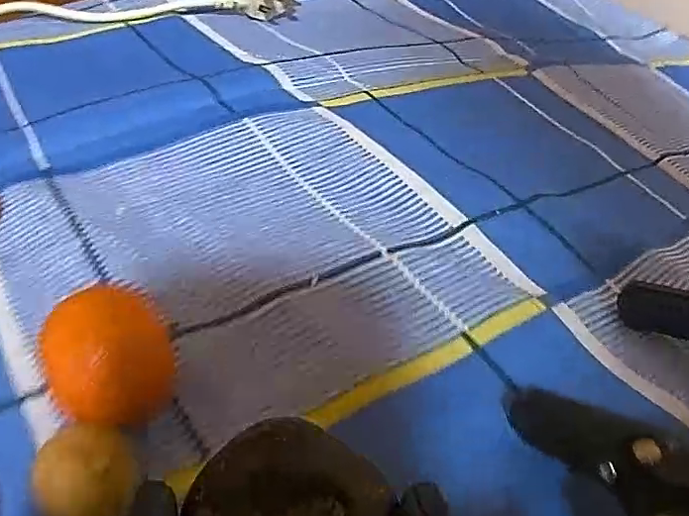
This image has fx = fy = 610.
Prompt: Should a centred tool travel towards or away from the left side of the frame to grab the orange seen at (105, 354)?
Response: towards

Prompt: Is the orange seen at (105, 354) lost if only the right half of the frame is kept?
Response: yes

